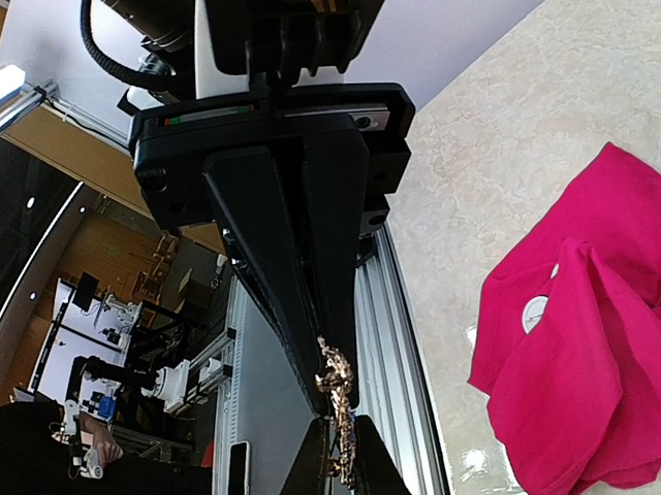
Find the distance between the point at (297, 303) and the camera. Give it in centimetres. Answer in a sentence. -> In camera coordinates, the point at (297, 303) has a depth of 9.6cm.
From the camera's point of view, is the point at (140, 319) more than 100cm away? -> yes
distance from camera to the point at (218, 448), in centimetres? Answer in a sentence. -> In camera coordinates, the point at (218, 448) has a depth of 69.3cm.
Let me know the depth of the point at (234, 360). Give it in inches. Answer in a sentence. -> The point at (234, 360) lies at roughly 32.4in from the camera.
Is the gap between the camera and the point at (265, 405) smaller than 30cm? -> no
